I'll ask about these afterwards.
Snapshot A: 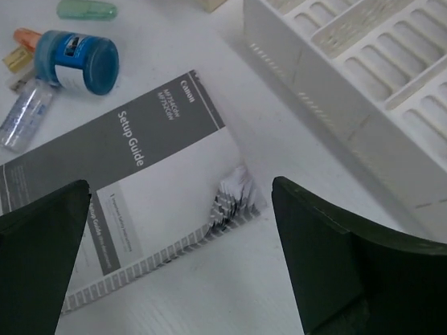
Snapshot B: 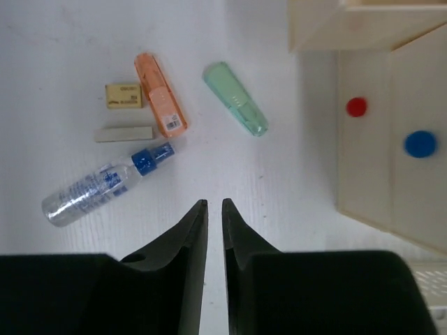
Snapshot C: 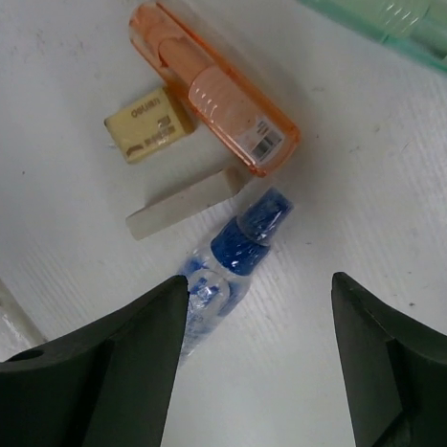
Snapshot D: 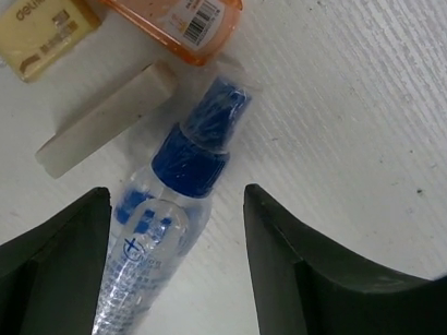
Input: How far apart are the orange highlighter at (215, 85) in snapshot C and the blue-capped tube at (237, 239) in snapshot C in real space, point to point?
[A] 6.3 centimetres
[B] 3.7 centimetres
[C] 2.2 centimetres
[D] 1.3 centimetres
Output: A
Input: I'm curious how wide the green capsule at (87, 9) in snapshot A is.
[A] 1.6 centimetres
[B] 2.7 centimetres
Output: B
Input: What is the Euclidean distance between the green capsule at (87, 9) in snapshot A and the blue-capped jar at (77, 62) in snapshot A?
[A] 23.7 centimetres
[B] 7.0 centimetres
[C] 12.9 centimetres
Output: C
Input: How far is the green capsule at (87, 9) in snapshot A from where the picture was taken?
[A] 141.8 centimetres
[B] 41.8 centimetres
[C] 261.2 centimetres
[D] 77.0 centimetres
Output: B
